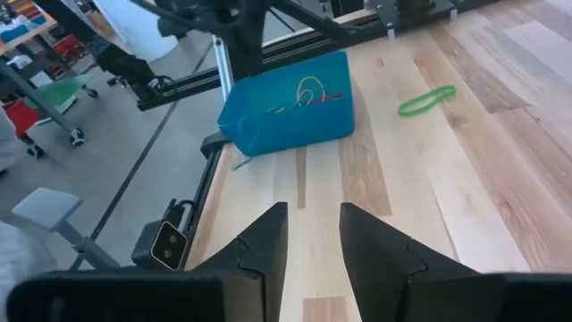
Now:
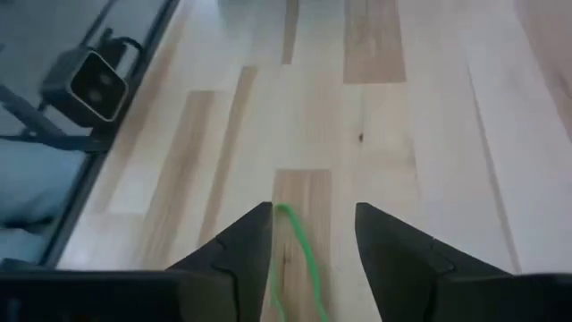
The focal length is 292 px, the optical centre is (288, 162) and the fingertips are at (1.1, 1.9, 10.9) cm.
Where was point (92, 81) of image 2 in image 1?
[165, 243]
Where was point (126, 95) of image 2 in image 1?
[186, 245]
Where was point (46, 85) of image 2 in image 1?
[136, 253]
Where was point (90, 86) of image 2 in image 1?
[164, 247]
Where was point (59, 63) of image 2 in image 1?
[144, 235]
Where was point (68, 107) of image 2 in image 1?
[148, 266]
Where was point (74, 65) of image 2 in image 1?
[154, 236]
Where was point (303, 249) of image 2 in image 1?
out of view
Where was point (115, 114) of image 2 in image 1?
[179, 263]
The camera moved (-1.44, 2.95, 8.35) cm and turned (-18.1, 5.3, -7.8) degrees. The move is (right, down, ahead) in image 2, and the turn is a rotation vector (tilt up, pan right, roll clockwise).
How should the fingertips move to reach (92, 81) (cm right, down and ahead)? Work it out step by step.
In image 1: (165, 243)
Lens distortion: small
With the camera's turn undone = (165, 243) rotated by (18.1, -5.3, 7.8) degrees = (132, 131)
Disparity in y = 131 − 81 = 50 px
Pixels from centre = 131 − 162 = -31 px
Depth = (focal length × move down − pixels from centre × move ahead) / disparity = (292 × 2.95 − (-31) × 8.35) / 50 = (861.4 − (-258.85)) / 50 = 1120.25 / 50 = 22.4 cm
Right of the camera ≈ -15.2 cm
Down from the camera ≈ -6.3 cm
Offset = (right, down, depth) − fingertips = (-15.2, -6.3, 22.4) − (1.1, 1.9, 10.9) = (-16.3, -8.2, 11.5) cm
Is that point where the fingertips would close? no
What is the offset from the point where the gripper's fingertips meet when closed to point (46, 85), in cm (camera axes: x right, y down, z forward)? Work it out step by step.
In image 1: (136, 253)
Lens distortion: small
With the camera's turn undone = (136, 253) rotated by (18.1, -5.3, 7.8) degrees = (101, 137)
Disparity in x = 101 − 46 = 55 px
Pixels from centre = 101 − 288 = -187 px
Depth = (focal length × move right − pixels from centre × move ahead) / disparity = (292 × (-1.44) − (-187) × 8.35) / 55 = (-420.48 − (-1561.45)) / 55 = 1140.97 / 55 = 20.7 cm
Right of the camera ≈ -17.3 cm
Down from the camera ≈ -5.5 cm
Offset = (right, down, depth) − fingertips = (-17.3, -5.5, 20.7) − (1.1, 1.9, 10.9) = (-18.4, -7.4, 9.8) cm
Is that point where the fingertips would close? no
